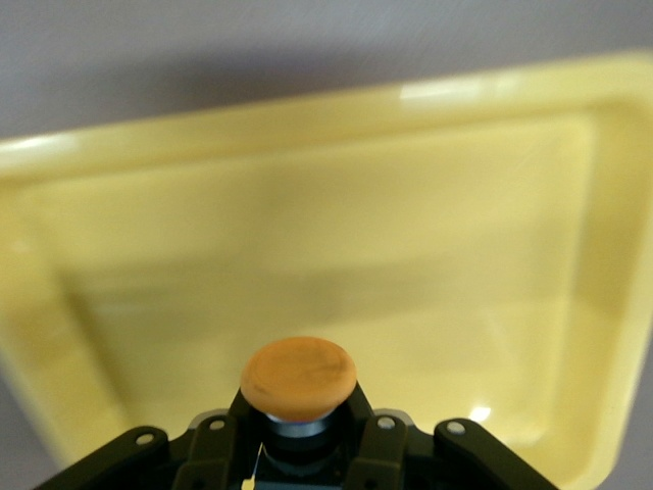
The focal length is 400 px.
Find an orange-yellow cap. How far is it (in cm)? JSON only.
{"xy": [298, 378], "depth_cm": 12.9}
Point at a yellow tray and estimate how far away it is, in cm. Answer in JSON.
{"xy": [452, 229], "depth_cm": 20.0}
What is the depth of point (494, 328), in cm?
22.7
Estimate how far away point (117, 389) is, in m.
0.251
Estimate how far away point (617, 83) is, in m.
0.147
